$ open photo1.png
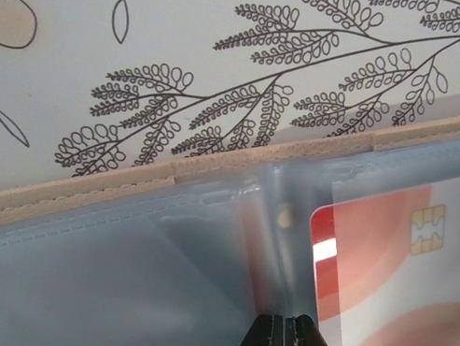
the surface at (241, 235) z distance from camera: 86 mm
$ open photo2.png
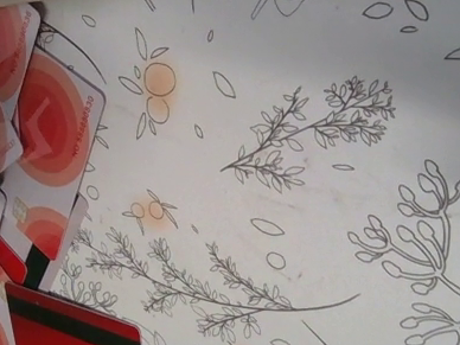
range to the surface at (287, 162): 152 mm
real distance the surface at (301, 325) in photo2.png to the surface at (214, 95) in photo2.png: 78 mm
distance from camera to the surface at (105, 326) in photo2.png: 214 mm
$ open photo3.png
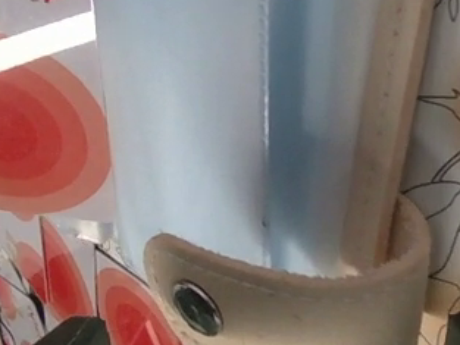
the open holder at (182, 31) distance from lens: 106 mm
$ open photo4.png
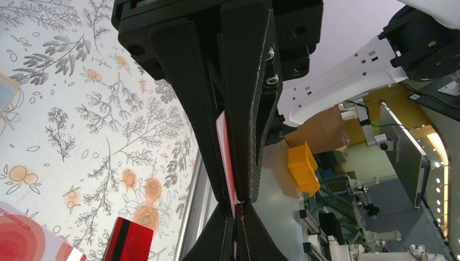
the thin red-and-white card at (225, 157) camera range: 90 mm
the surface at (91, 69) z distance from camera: 286 mm
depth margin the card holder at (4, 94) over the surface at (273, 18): 106 mm
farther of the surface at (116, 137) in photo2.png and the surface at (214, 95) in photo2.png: The surface at (116, 137) in photo2.png
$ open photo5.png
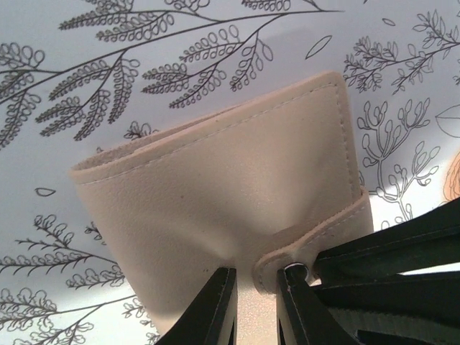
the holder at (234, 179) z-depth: 82 mm
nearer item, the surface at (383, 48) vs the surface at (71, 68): The surface at (71, 68)
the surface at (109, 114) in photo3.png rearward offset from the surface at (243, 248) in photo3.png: 20 mm
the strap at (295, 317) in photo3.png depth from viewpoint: 85 mm
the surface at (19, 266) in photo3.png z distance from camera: 267 mm
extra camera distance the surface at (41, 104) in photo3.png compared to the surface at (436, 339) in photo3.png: 40 mm
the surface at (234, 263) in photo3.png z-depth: 90 mm
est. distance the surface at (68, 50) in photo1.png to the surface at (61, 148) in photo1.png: 18 mm
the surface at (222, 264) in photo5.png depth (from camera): 92 mm
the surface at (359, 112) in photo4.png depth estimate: 863 mm
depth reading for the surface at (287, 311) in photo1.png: 90 mm
